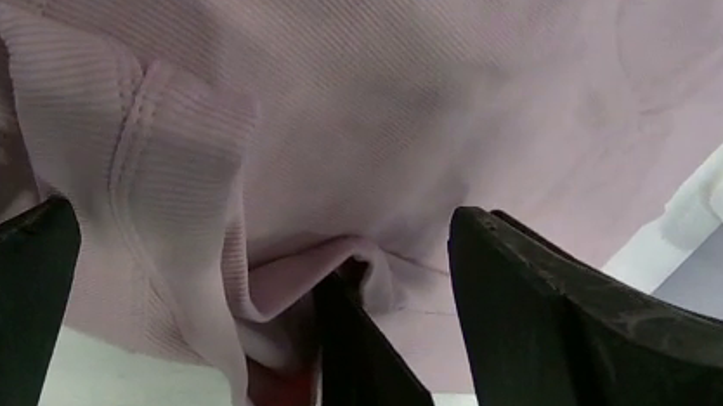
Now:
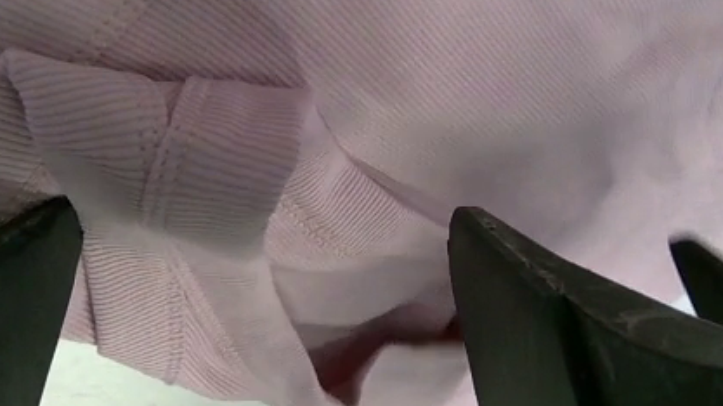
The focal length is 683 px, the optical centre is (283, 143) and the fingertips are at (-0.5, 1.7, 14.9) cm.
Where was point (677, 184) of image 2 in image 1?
[602, 124]
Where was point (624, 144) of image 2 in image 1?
[543, 82]
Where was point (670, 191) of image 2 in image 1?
[597, 132]
